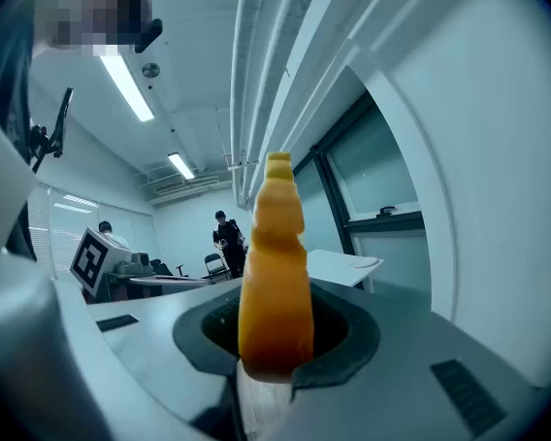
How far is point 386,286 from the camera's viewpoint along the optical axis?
109.9 cm

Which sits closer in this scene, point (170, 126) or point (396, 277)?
point (396, 277)

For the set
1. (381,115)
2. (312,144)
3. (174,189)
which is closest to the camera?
(381,115)

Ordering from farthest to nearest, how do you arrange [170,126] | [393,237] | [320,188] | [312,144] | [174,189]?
[174,189]
[170,126]
[320,188]
[312,144]
[393,237]

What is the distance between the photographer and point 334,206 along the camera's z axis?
1367 mm

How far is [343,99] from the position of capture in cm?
73.6

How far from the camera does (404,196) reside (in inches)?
30.44

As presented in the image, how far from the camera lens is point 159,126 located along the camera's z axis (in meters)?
1.948

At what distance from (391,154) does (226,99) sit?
244.2cm

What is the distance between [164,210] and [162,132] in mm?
2641

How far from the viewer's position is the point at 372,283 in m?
0.730

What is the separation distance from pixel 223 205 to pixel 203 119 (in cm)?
262.7

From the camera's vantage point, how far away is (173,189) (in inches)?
146.75

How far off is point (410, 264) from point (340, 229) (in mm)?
683

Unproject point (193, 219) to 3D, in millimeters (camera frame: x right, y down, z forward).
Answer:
(-2493, -18, 4145)

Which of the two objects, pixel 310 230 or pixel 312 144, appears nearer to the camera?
pixel 312 144

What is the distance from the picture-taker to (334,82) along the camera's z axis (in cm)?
58.0

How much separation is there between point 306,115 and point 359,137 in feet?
1.465

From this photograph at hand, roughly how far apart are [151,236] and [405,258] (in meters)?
5.329

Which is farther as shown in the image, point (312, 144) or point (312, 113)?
point (312, 144)

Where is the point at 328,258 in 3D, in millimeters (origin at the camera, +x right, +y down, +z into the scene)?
(418, 309, 1117)

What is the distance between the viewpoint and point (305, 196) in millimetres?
2080

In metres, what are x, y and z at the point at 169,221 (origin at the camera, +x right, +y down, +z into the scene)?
(-3.266, 0.089, 3.970)
